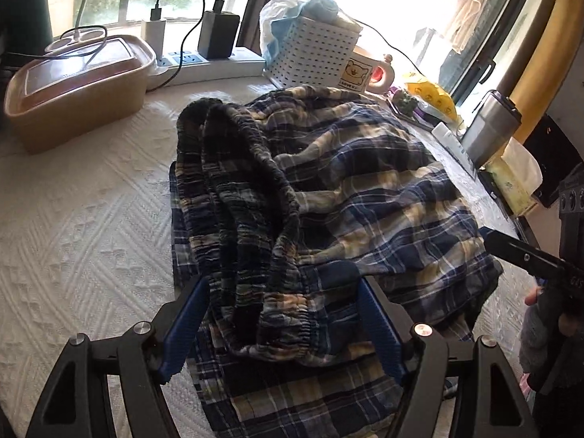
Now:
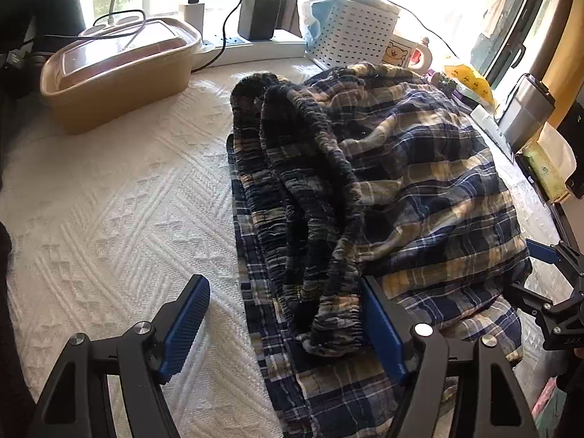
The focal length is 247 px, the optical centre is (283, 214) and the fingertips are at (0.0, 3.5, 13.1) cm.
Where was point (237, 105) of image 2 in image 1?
[182, 128]
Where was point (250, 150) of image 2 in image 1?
[191, 174]
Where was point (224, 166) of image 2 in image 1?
[166, 194]
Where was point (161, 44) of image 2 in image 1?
[117, 65]
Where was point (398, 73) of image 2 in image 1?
[343, 95]
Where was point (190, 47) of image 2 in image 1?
[143, 69]
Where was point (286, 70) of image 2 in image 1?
[241, 90]
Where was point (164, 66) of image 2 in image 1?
[119, 88]
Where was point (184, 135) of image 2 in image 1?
[131, 160]
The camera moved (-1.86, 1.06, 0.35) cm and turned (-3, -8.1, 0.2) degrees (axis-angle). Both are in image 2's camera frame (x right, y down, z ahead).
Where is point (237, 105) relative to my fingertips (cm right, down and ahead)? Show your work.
In image 1: (182, 128)
Lens distortion: too large to triangulate
Estimated depth: about 15.2 cm
Right of the camera: about -3.1 cm
Down from the camera: about -7.4 cm
From the fingertips = (right, down, depth) - fingertips = (-3.1, -7.4, 15.2) - (0.0, 3.5, 13.1) = (-3.1, -10.9, 2.1) cm
Between the fingers? no
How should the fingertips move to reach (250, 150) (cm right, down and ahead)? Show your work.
In image 1: (191, 174)
Lens distortion: too large to triangulate
Estimated depth: about 15.2 cm
Right of the camera: about -2.1 cm
Down from the camera: about -4.1 cm
From the fingertips = (right, down, depth) - fingertips = (-2.1, -4.1, 15.2) - (0.0, 3.5, 13.1) = (-2.1, -7.6, 2.1) cm
Between the fingers? no
